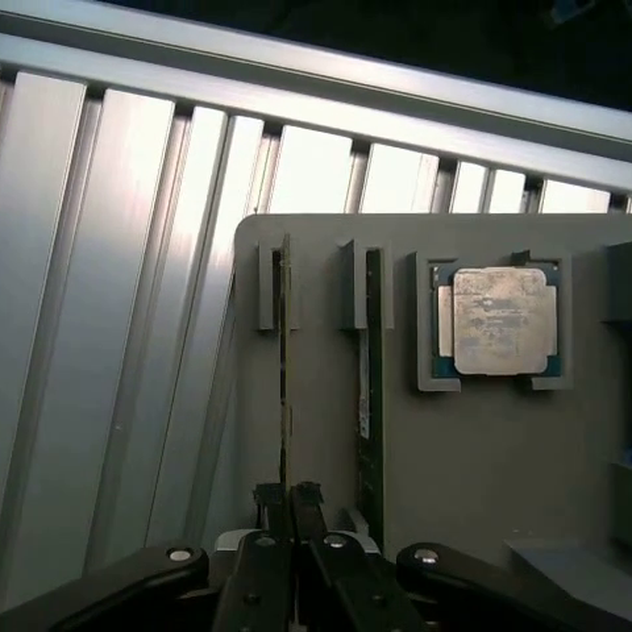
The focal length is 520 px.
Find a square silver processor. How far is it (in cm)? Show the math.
Location: (503, 319)
Edge pixels: (504, 266), (504, 375)
Apparent size = 375 - 266 = 109 px
Actual size ≈ 4.4 cm
Depth = focal length · actual size / apparent size = 520 · 4.4 / 109 = 21.0 cm
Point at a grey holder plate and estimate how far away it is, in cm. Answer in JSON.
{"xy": [460, 462], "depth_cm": 22.0}
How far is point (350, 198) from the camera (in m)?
0.229
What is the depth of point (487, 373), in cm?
20.8
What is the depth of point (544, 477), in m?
0.221
